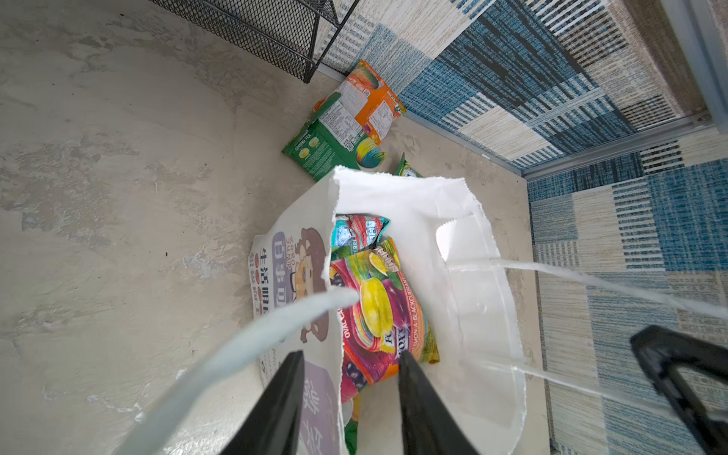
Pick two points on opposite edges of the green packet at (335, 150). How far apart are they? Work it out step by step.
Real span ≈ 12.2 cm
Edges: (313, 177), (359, 124)
Span in the image = √((359 − 313)² + (177 − 124)²) = 70 px
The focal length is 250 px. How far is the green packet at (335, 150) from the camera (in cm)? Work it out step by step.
Depth = focal length × real span / span in the image = 250 × 12.2 / 70 = 43.6 cm
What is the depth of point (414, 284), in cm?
31.5
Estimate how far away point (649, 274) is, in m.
0.588
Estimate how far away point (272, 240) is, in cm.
24.6
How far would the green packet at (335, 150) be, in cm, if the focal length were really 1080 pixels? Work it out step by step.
Depth = focal length × real span / span in the image = 1080 × 12.2 / 70 = 188.2 cm
